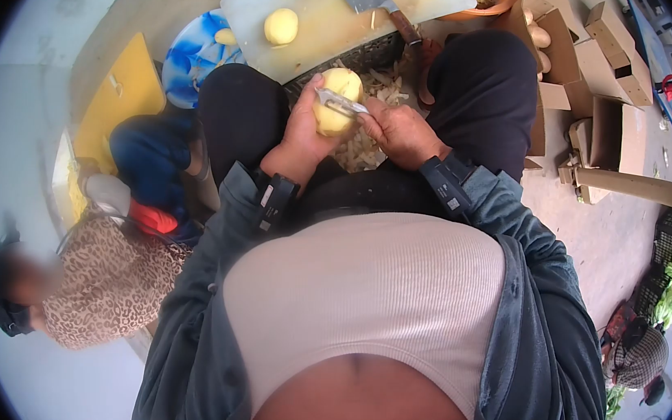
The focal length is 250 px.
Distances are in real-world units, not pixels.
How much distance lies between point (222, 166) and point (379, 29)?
0.417 meters

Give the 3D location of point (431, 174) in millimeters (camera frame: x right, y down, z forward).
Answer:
(101, -38, 250)

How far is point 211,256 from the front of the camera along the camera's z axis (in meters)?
0.272

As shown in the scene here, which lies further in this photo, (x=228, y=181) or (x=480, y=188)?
(x=228, y=181)

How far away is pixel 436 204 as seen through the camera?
0.252m

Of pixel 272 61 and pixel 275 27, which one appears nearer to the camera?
pixel 275 27

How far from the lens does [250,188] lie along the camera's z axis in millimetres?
289

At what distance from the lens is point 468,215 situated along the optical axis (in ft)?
0.873

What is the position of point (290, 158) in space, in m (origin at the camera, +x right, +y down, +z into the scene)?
(-0.058, -0.066, 0.310)

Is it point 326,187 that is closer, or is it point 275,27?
point 326,187

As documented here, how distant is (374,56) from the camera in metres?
0.581

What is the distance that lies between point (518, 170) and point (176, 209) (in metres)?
0.715

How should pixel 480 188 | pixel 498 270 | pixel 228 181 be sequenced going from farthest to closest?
1. pixel 228 181
2. pixel 480 188
3. pixel 498 270

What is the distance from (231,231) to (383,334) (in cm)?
21.2

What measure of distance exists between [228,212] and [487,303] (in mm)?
287

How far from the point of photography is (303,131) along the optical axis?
313 millimetres

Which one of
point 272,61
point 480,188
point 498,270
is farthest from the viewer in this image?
point 272,61

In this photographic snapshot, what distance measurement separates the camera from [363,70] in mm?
645

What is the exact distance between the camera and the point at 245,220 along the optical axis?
0.954 feet

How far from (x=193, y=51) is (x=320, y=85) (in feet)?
2.637

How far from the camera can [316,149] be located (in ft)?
1.072

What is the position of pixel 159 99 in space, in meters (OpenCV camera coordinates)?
(-0.481, -0.301, 0.504)

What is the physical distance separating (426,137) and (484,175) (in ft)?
0.289
